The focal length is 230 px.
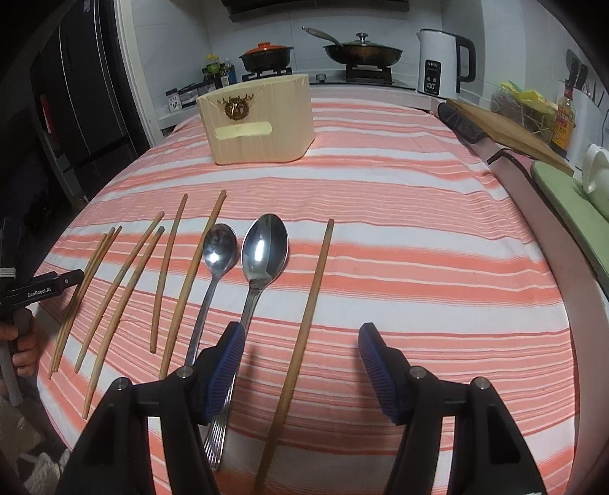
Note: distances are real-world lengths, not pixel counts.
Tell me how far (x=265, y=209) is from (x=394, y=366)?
19.5cm

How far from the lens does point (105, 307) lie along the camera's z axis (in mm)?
171

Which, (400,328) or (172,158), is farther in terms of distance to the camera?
(172,158)

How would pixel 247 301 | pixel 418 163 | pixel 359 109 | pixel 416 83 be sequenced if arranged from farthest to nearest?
1. pixel 416 83
2. pixel 359 109
3. pixel 418 163
4. pixel 247 301

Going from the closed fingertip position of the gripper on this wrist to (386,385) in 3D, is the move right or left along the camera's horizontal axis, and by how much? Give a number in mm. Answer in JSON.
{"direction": "right", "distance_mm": 30}

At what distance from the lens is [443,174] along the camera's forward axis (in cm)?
24.3

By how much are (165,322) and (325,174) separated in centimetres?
23.1

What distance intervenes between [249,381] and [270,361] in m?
0.018

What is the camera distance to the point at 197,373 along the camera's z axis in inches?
2.86

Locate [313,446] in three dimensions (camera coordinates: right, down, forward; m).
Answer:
(0.007, 0.097, 0.096)

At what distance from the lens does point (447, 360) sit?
115mm

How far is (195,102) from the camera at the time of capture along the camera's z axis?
28.27 inches

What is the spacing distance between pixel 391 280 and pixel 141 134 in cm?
100.2

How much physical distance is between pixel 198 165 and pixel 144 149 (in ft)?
2.179

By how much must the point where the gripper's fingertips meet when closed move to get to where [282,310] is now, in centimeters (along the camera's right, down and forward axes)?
(-1.3, -0.5, 2.7)

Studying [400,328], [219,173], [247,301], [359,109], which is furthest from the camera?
[359,109]

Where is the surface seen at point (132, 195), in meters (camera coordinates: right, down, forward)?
(-0.297, -0.121, 0.323)

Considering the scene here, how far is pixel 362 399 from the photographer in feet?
0.364

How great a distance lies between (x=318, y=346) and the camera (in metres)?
0.136

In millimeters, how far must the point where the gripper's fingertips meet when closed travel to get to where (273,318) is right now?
30

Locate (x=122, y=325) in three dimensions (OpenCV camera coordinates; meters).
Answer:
(-0.157, 0.054, 0.157)

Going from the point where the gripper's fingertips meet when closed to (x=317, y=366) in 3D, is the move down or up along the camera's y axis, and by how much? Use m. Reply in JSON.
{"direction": "down", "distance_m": 0.024}

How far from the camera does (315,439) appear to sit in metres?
0.099

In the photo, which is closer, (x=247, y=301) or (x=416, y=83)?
(x=247, y=301)

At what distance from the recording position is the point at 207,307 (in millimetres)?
162

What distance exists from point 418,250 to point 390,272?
36mm

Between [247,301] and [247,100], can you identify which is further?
[247,100]
